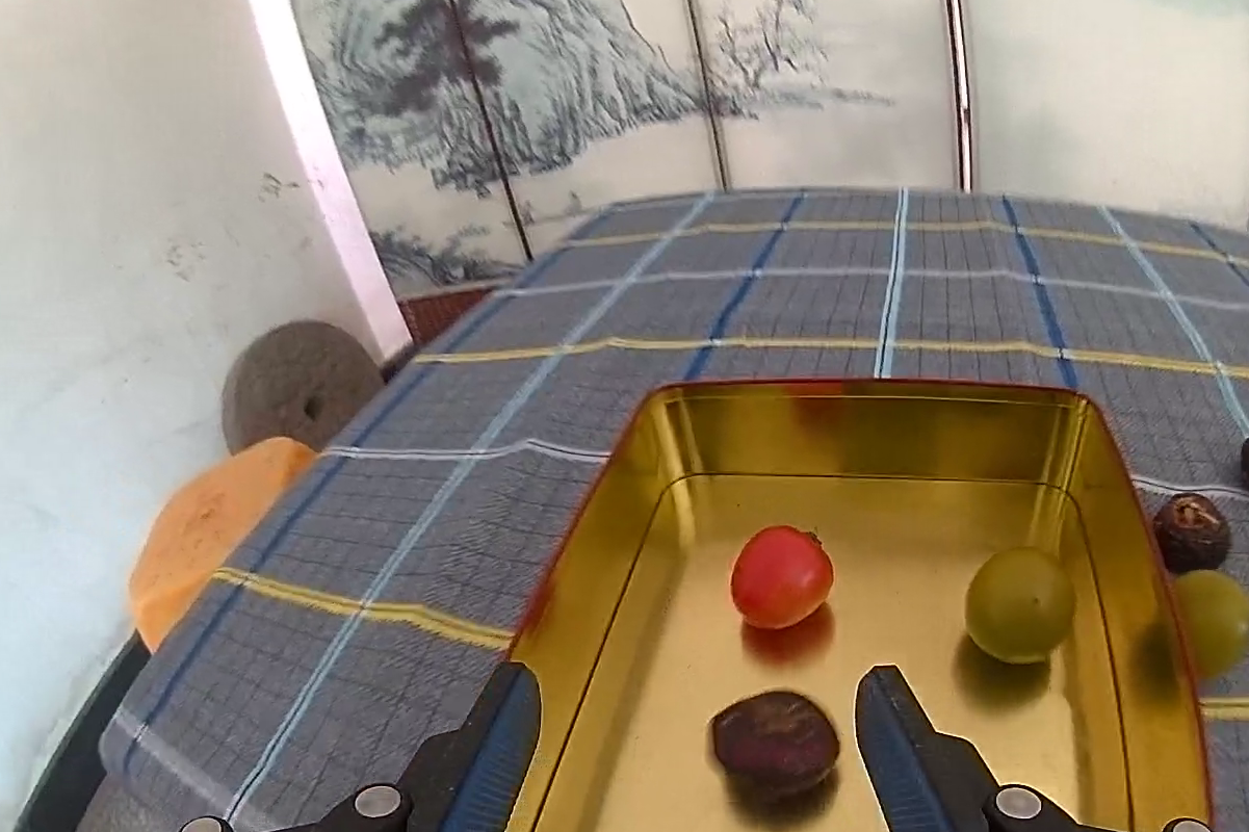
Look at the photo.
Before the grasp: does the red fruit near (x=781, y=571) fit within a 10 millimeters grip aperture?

No

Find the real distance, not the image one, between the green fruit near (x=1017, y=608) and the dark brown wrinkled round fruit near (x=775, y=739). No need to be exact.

81 millimeters

